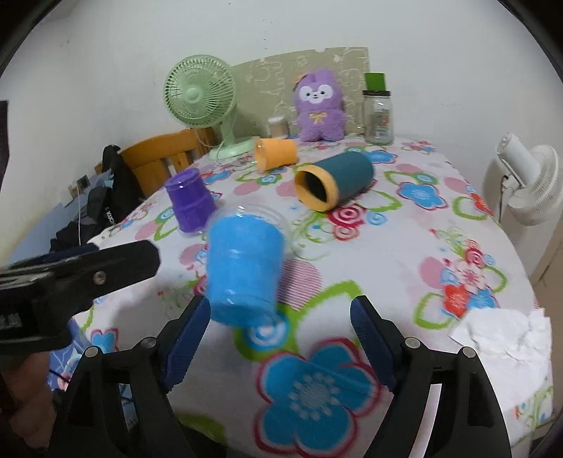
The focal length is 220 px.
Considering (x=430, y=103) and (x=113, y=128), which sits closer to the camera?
(x=430, y=103)

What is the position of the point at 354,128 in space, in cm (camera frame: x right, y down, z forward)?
(23.4, -35.1, 58.1)

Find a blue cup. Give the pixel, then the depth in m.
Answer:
(244, 267), 0.148 m

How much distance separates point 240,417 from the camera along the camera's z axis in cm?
10.9

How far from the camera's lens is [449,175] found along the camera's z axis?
303mm

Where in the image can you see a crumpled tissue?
(499,331)

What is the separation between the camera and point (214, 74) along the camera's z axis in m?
0.407

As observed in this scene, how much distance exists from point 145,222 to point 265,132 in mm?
505

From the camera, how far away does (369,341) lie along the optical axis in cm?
8.6

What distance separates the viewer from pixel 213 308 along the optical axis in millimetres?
142

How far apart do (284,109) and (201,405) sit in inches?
29.00

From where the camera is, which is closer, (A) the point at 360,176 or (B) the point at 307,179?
(A) the point at 360,176

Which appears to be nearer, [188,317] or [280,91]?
[188,317]

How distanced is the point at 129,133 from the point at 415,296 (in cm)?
122.4

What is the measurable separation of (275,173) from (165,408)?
412 millimetres

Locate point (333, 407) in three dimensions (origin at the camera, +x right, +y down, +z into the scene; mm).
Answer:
(35, 107, 106)

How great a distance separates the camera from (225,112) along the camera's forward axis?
1.620 ft

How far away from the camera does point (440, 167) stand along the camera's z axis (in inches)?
13.03

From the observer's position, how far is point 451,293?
0.473 feet
